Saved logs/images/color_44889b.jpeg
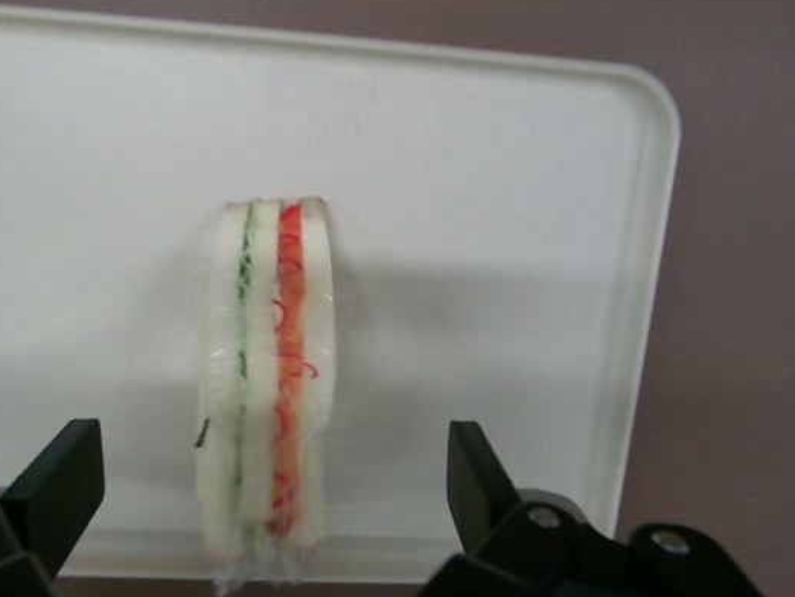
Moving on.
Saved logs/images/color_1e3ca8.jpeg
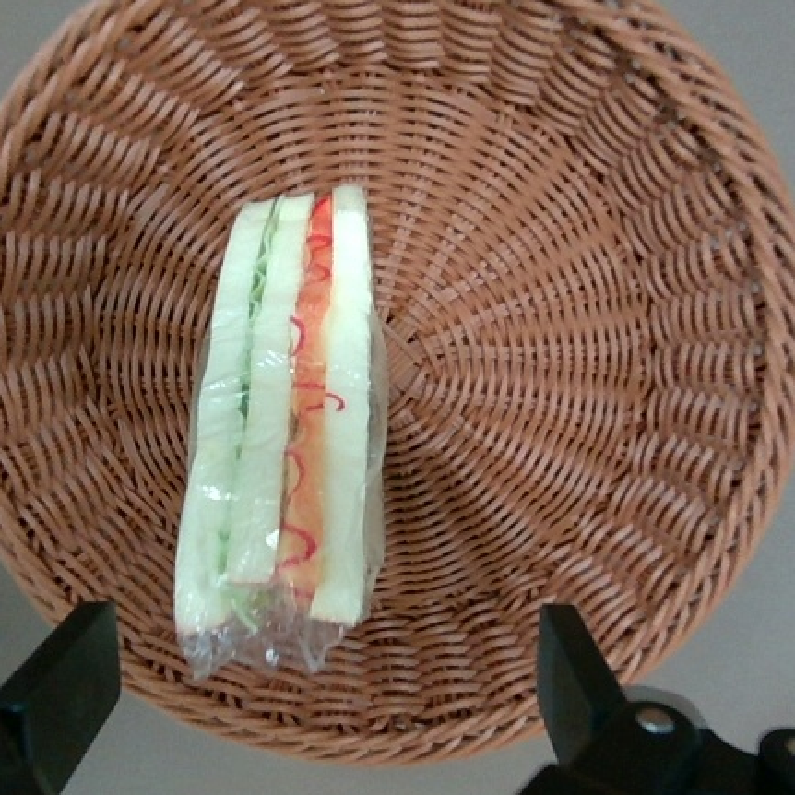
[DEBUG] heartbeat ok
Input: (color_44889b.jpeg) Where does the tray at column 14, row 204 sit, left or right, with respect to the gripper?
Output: Left.
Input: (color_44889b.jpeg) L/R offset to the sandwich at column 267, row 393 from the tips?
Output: Left by 1.0 cm.
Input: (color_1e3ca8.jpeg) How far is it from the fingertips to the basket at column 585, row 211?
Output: 17.8 cm.
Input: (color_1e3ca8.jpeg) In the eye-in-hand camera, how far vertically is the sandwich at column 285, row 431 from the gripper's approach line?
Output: Up by 3.5 cm.
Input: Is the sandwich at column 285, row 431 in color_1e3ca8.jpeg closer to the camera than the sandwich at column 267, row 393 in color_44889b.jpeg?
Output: Yes.
